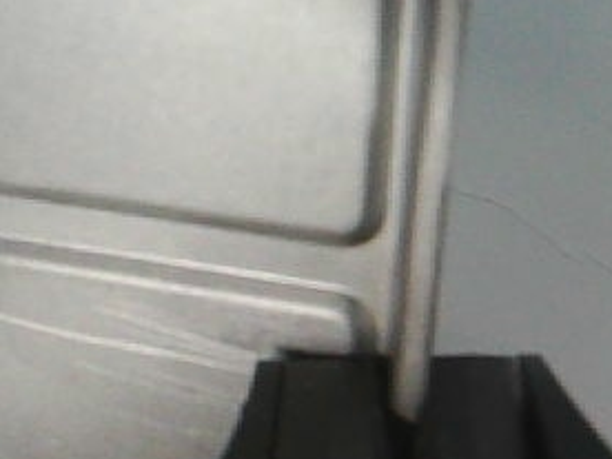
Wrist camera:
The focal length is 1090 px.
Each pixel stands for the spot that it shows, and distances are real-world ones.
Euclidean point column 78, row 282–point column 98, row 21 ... 0.026 m
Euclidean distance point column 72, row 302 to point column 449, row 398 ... 0.038 m
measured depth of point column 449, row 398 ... 0.106 m
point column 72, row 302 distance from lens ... 0.112 m
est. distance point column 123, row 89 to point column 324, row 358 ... 0.035 m
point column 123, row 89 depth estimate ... 0.104 m
